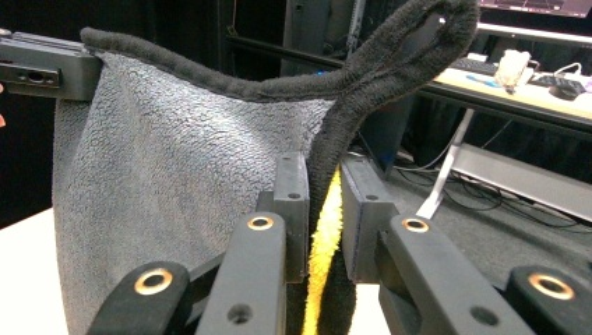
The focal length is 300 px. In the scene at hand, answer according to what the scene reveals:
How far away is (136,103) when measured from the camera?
14.0 cm

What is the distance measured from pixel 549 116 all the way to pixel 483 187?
1.170 meters

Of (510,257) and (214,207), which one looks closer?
(214,207)

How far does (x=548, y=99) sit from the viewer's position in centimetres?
88.8

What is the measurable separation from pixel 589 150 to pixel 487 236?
2.038ft

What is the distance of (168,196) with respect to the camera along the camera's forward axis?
0.127m

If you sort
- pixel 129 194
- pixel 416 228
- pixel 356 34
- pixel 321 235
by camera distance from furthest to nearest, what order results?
pixel 356 34 > pixel 129 194 > pixel 321 235 > pixel 416 228

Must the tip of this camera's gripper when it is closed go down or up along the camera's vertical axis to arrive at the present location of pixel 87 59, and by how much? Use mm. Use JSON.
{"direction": "up", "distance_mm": 59}

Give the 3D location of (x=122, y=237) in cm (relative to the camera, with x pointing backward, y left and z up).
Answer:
(-14.0, 8.0, -3.3)

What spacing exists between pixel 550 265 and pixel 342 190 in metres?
1.706

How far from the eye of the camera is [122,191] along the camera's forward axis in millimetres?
139

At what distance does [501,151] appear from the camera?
5.278 feet

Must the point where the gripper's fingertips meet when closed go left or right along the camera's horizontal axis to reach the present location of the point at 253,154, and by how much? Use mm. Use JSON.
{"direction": "left", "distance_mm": 23}

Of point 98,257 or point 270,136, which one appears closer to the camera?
point 270,136

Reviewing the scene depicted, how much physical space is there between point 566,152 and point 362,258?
6.319 feet

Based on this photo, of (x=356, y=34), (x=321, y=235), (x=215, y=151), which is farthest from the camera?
(x=356, y=34)

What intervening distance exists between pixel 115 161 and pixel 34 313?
34.3 centimetres

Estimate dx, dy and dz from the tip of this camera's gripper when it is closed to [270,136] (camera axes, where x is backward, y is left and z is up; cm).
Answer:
(0.7, 1.8, 1.7)

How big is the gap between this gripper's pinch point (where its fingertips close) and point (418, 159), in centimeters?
198.0

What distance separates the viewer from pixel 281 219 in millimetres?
67

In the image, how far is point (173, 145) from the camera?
124 millimetres

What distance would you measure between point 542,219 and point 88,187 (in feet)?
6.657

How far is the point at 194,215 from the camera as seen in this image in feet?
0.384

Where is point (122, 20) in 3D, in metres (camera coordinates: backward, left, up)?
(-1.101, 0.634, 0.538)

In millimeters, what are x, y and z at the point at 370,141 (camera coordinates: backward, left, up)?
(-1808, -447, 152)

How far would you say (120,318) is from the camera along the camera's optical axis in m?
0.045

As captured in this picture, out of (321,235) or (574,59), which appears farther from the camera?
(574,59)
